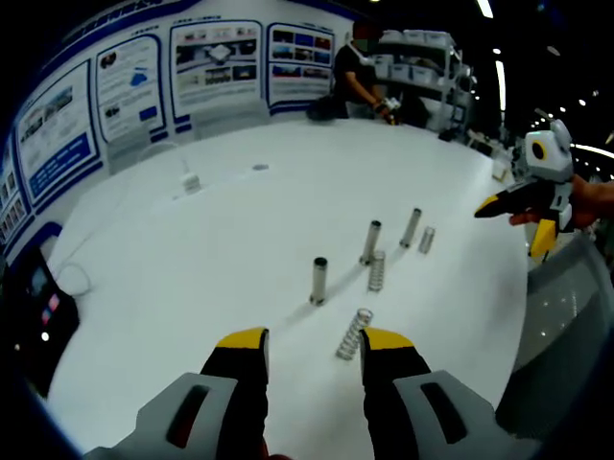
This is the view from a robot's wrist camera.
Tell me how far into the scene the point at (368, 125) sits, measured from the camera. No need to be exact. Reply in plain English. From where the picture was taken, the point at (368, 125) is about 43 in away.
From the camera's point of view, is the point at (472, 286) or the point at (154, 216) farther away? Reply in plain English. When the point at (154, 216) and the point at (472, 286) are compared by camera distance, the farther is the point at (154, 216).
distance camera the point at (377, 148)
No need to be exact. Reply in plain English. The depth of the point at (377, 148) is 26 in.
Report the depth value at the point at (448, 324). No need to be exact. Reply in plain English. As far as I can tell, the point at (448, 324) is 7 in from the camera.
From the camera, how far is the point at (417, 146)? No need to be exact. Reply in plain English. The camera is separated from the point at (417, 146) by 31 in.
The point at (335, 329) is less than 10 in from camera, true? Yes.
